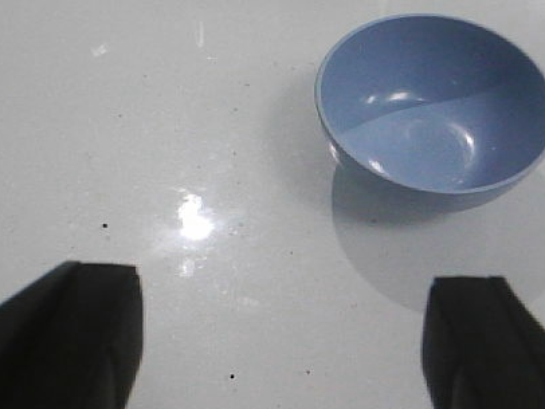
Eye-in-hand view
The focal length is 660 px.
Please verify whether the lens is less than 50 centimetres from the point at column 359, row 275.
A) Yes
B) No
A
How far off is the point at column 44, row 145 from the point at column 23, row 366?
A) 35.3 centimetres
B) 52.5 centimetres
A
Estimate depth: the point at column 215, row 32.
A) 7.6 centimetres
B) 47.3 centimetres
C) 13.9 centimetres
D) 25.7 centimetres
B
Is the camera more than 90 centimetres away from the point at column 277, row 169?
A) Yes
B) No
B
